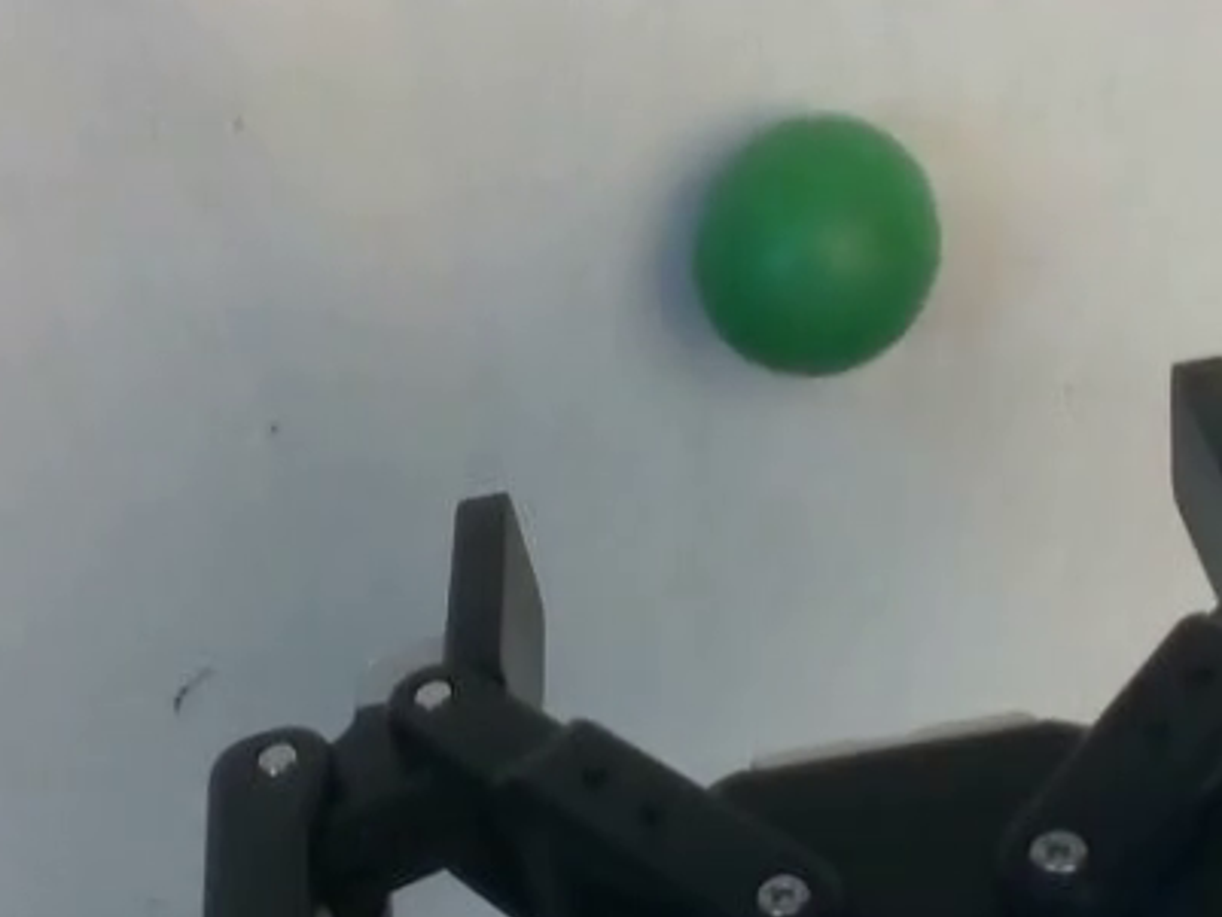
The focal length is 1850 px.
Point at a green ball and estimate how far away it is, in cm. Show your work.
Position in the image: (818, 251)
Endpoints: (818, 117), (818, 373)
Apparent size = 373 - 117 = 256 px
True size ~ 4.1 cm
Depth = focal length * true size / apparent size = 1850 * 4.1 / 256 = 29.6 cm
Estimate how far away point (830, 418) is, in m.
0.36
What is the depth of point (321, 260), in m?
0.34
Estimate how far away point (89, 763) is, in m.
0.42
